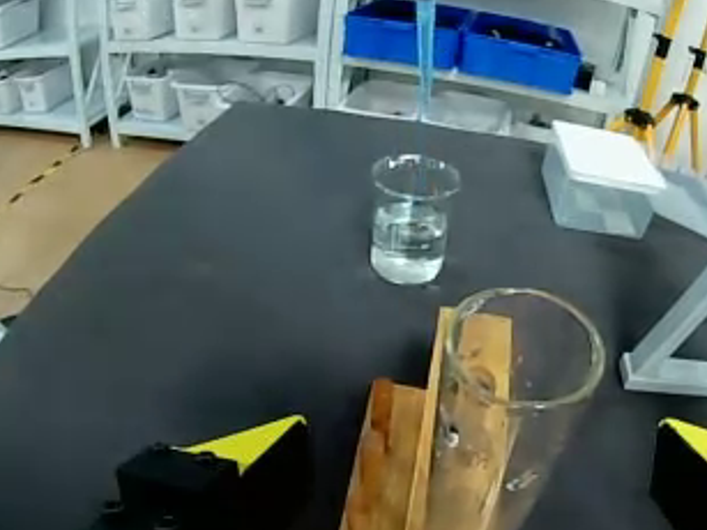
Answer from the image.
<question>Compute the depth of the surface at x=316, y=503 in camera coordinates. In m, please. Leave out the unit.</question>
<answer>0.240</answer>
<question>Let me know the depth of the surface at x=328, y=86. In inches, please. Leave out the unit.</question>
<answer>71.1</answer>
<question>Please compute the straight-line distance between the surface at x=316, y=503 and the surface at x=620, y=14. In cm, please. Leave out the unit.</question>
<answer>227.7</answer>
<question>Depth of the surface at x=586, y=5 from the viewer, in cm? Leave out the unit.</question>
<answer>176.9</answer>
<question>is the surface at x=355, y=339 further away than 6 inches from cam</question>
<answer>Yep</answer>
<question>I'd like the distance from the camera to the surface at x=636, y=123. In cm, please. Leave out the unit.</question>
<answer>140.8</answer>
